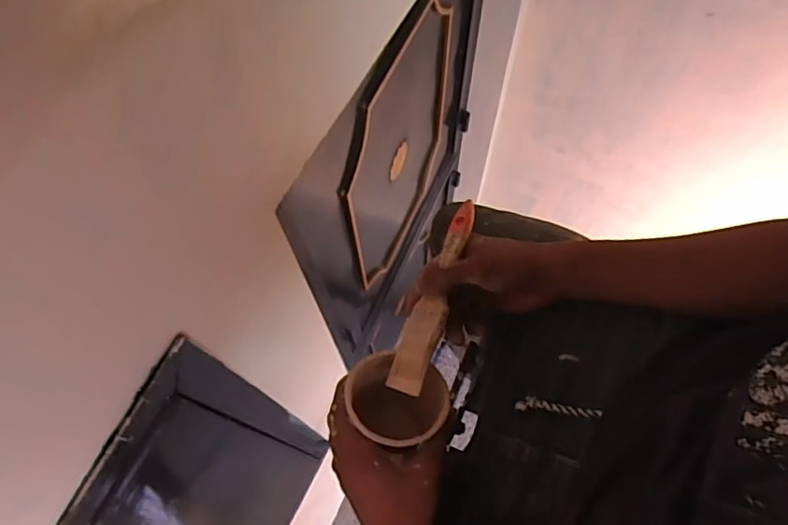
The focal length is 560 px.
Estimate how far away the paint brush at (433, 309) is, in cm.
49.2
